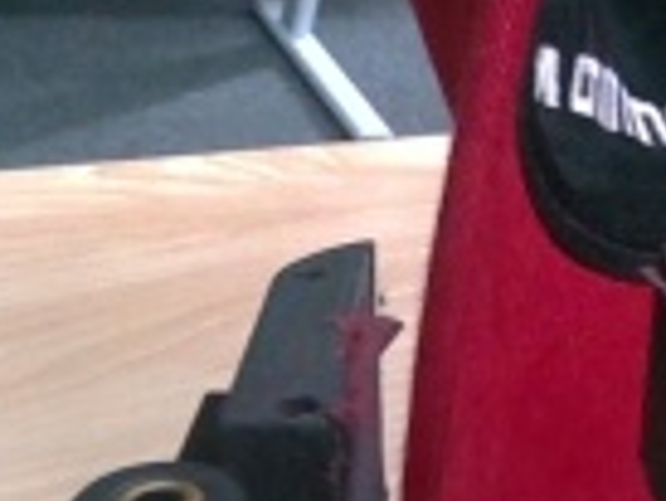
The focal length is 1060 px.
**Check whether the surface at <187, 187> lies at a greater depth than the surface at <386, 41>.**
No.

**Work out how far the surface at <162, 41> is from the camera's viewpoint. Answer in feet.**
6.2 ft.

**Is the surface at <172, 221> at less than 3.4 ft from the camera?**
Yes.

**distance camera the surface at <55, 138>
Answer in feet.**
5.2 ft.

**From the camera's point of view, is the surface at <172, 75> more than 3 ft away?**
Yes.

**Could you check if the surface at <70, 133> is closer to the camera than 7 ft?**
Yes.

